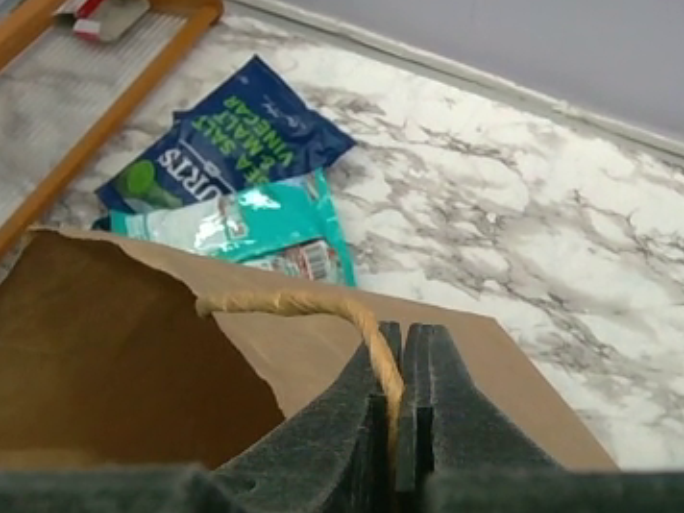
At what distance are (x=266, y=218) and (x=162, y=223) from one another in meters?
0.081

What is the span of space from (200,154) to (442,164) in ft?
0.700

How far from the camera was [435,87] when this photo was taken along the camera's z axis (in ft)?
2.506

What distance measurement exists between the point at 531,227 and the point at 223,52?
15.70 inches

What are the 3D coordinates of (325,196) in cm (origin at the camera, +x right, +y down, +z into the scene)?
(-1.2, -4.9, 62.9)

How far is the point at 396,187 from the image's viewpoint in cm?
67.8

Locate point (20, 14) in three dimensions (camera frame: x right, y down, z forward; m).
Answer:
(-0.249, -0.189, 0.619)

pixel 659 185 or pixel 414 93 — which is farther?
pixel 414 93

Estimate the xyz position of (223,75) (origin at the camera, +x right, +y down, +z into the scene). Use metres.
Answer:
(-0.121, -0.188, 0.804)

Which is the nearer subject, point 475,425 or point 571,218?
point 475,425

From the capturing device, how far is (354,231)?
2.126ft

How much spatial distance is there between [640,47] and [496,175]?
0.175 meters

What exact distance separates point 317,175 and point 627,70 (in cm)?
30.5

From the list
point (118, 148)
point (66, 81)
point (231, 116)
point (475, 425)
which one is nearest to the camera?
point (475, 425)

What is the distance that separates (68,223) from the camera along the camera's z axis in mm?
681

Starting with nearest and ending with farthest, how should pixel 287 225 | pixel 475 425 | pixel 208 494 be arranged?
pixel 208 494 < pixel 475 425 < pixel 287 225

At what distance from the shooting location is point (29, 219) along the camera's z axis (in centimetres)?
67.0

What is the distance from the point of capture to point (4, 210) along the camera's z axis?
2.300 ft

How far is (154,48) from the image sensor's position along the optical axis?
2.747 ft

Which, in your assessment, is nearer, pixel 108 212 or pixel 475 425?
pixel 475 425

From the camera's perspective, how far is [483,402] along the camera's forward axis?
0.326ft

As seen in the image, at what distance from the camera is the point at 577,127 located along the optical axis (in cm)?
70.7

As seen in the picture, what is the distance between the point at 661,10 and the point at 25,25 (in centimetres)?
52.0
